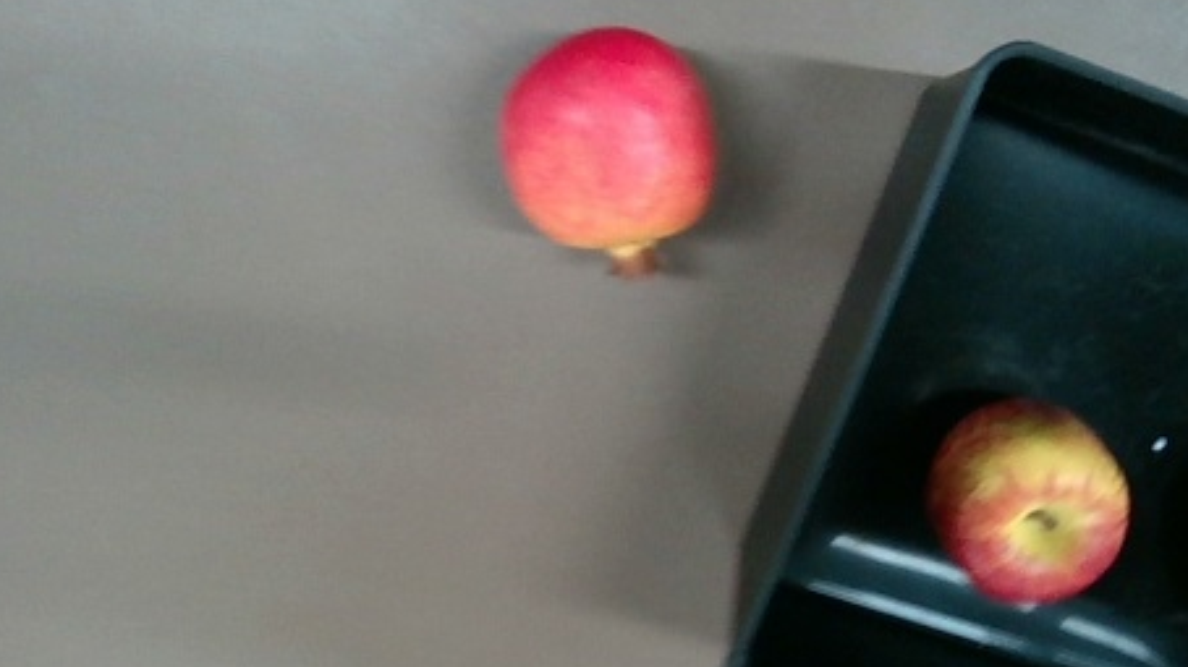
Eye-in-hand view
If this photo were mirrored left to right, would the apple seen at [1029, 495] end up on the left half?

Yes

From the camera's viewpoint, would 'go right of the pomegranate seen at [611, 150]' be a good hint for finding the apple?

Yes

